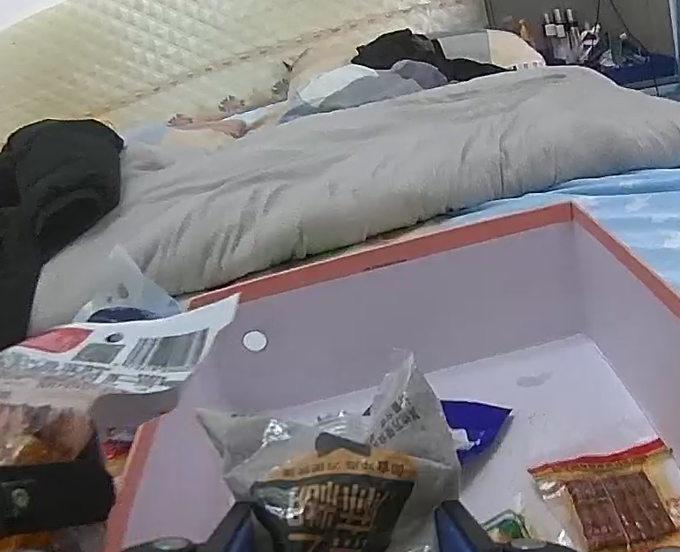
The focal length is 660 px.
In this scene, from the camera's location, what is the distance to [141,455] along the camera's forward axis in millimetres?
335

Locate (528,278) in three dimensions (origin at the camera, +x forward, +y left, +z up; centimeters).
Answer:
(49.5, -14.7, 0.0)

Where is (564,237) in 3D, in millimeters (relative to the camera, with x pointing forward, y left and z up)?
(483, -172, 32)

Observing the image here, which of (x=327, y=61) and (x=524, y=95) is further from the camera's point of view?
(x=327, y=61)

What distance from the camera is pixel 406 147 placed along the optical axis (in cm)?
87.1

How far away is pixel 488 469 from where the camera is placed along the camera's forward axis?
40.8 centimetres

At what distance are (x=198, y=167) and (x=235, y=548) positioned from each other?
3.015 feet

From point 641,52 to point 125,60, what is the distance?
1.565 meters

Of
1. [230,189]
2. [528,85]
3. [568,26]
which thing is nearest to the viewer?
[230,189]

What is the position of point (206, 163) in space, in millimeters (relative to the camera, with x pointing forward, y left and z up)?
(997, 206, 178)

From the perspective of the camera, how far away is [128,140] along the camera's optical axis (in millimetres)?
1194

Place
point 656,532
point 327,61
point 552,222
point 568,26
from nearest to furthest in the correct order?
1. point 656,532
2. point 552,222
3. point 327,61
4. point 568,26

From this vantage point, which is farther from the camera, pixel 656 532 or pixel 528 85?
pixel 528 85

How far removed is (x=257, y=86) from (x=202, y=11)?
0.984 ft

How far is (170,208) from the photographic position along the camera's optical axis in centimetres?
86.0

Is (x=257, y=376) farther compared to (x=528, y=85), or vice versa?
(x=528, y=85)

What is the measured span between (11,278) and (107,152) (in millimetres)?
233

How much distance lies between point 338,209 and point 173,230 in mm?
209

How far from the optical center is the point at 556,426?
42.6 cm

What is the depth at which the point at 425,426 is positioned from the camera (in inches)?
5.86

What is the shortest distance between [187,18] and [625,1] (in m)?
1.344

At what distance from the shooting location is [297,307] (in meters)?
0.502

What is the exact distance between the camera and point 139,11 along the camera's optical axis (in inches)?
72.44
